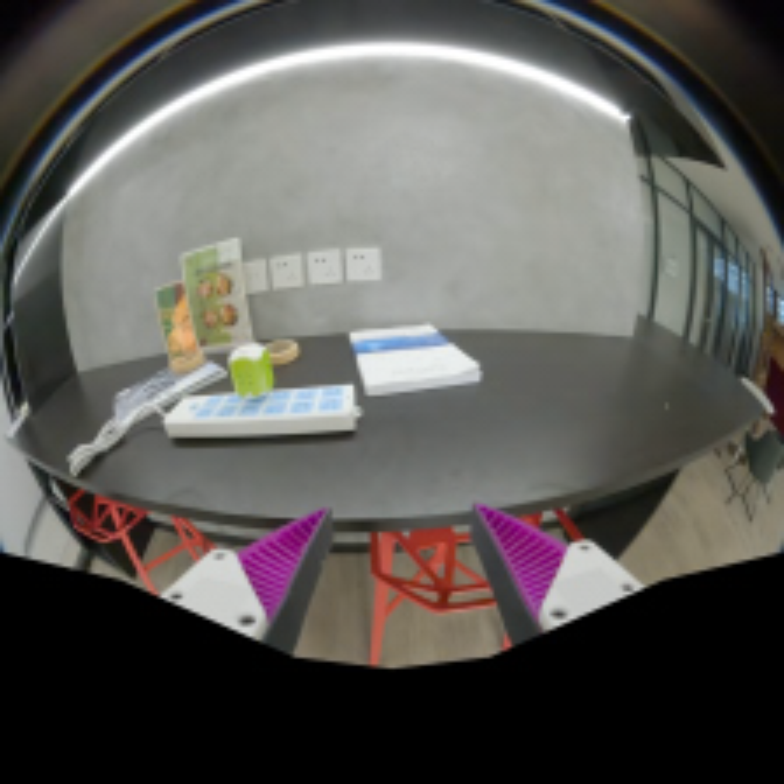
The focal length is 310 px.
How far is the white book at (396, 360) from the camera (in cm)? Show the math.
Actual size ≈ 22.9 cm
Endpoints: (357, 364), (468, 354)
Size in the image = √((468 − 357)² + (364 − 354)²) = 111 px
Distance = focal length × actual size ÷ size in the image = 310 × 22.9 ÷ 111 = 64.0 cm
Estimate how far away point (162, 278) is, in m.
0.694
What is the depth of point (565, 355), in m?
0.672
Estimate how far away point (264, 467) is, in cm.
37.0
